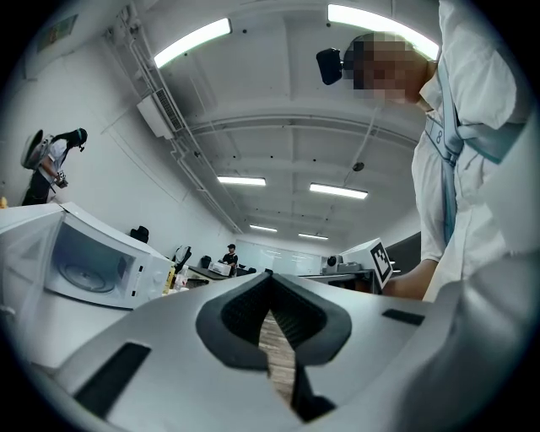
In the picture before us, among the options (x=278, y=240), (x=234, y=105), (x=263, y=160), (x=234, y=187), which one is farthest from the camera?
(x=278, y=240)

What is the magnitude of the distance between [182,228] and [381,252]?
4.177 m

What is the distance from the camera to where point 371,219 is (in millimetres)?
3952

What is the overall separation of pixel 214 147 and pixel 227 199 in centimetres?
237.5

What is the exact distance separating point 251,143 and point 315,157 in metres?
1.515

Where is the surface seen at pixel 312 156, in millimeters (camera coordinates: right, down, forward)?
(965, -1318, 2674)

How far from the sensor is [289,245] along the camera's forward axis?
19.314ft

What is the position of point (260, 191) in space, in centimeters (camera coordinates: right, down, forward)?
(-33.8, -78.5, 438.5)

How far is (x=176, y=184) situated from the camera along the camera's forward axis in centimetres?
291.6

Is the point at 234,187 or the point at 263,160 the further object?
the point at 234,187

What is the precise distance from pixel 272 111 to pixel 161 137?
8.354 ft

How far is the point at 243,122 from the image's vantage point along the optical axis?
2.188m

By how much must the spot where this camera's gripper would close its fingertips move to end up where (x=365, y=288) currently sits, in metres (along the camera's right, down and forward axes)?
(0.122, 0.048, 0.025)

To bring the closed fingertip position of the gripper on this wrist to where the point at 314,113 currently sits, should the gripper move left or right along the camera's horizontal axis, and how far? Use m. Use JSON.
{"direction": "right", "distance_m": 0.718}

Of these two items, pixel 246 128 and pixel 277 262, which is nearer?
pixel 246 128

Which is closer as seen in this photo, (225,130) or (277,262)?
(225,130)

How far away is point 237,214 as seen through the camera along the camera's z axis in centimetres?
603.9

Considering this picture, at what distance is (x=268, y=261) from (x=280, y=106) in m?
5.519

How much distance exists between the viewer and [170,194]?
2.756m

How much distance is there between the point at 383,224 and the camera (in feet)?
10.777

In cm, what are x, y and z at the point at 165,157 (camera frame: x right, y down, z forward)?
(-250.5, -137.7, 241.8)

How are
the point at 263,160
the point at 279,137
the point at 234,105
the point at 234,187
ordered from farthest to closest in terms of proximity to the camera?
the point at 234,187 > the point at 263,160 > the point at 279,137 > the point at 234,105

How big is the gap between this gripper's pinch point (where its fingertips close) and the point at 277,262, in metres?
5.872

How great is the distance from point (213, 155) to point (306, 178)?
2.648 m

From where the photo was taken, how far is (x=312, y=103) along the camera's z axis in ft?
5.191

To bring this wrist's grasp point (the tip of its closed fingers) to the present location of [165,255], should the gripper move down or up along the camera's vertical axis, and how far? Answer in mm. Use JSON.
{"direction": "down", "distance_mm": 1034}

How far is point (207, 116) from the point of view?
2.020m
